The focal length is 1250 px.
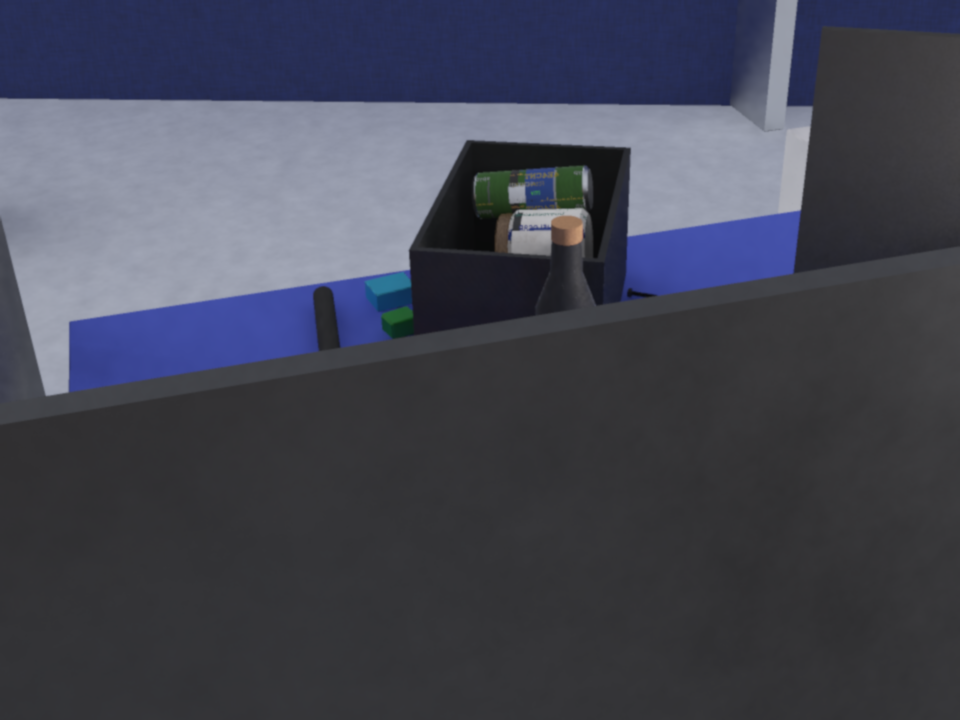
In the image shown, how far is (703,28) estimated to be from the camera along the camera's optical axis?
4069 millimetres

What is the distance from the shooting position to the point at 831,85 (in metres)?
1.07

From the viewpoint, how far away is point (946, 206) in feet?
3.60

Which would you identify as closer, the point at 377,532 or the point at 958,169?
the point at 377,532

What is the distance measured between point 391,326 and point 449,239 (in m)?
0.12

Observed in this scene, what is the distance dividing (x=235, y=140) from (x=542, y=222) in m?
2.86

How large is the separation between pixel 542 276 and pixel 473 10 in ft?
10.00

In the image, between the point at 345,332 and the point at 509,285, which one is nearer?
the point at 509,285

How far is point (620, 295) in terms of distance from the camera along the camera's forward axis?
4.945 feet

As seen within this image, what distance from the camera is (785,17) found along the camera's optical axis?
149.68 inches

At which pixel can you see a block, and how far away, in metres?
(389, 291), 1.507 metres

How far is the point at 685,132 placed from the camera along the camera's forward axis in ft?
13.14

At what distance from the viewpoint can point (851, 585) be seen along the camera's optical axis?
0.84 metres

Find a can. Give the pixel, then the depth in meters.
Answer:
[532,190], 1.418 meters

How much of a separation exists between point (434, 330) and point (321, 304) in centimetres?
21.6

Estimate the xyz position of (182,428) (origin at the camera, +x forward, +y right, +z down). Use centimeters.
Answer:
(64.1, -15.3, 3.5)

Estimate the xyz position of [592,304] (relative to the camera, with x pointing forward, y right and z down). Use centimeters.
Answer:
(121.7, 11.0, -5.4)

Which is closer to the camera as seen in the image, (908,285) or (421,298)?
(908,285)

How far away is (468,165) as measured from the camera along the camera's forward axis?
4.957 ft
